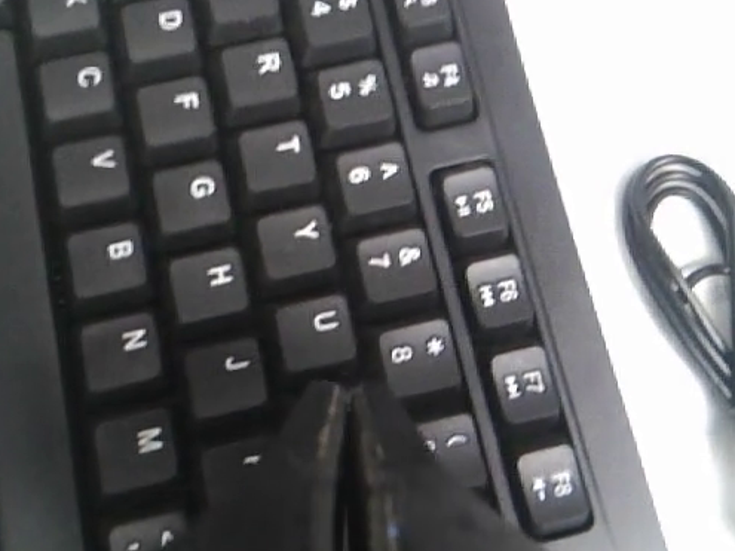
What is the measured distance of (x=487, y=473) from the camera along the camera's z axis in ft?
0.471

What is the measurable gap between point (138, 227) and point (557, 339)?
0.088 meters

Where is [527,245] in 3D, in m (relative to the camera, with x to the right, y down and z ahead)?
(0.033, -0.006, 0.153)

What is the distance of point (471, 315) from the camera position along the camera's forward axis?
0.148m

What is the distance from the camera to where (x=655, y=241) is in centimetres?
17.3

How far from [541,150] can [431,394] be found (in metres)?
0.057

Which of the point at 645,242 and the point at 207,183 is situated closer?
the point at 207,183

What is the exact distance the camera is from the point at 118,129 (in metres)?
0.153

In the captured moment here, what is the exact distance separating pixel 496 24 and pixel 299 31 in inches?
1.72

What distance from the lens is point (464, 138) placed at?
0.518 feet

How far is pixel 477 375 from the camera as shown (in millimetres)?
147

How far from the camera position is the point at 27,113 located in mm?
152

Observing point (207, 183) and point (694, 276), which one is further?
point (694, 276)

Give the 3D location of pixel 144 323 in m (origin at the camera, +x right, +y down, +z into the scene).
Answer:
(-0.044, 0.009, 0.144)

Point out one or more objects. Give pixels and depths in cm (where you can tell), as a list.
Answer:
- keyboard (186, 189): 14.9 cm
- cable (697, 299)

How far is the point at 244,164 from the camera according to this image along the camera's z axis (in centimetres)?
15.1

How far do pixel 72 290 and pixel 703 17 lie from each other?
167 mm

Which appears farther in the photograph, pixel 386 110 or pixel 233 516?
pixel 386 110
